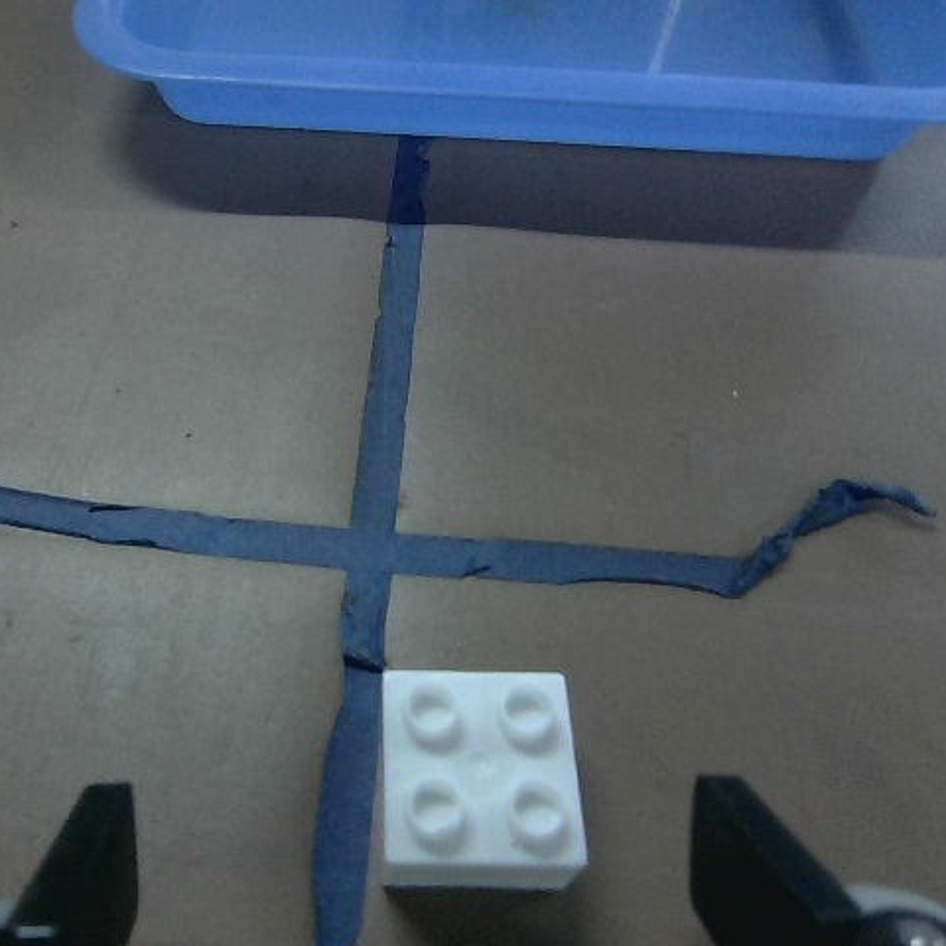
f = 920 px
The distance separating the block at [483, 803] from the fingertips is 1.7 centimeters.
